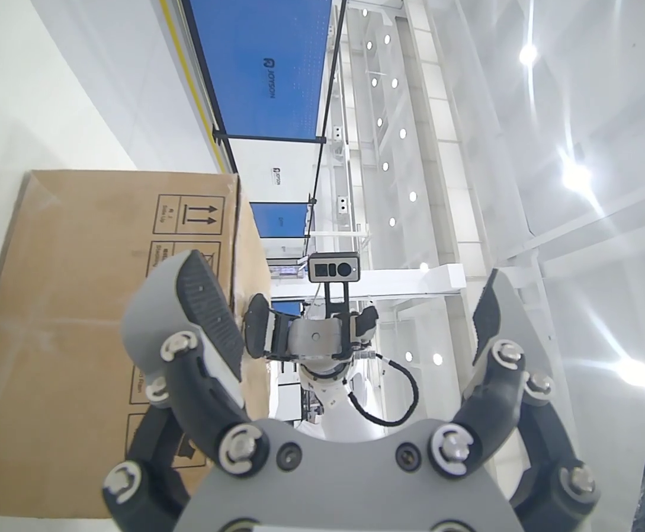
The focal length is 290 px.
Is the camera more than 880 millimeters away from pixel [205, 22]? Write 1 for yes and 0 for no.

1

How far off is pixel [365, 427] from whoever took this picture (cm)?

34.6

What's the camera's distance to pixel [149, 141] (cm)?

166.4

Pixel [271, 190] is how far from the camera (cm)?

386.9

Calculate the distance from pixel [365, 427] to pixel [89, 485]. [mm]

267

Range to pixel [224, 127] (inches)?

111.9

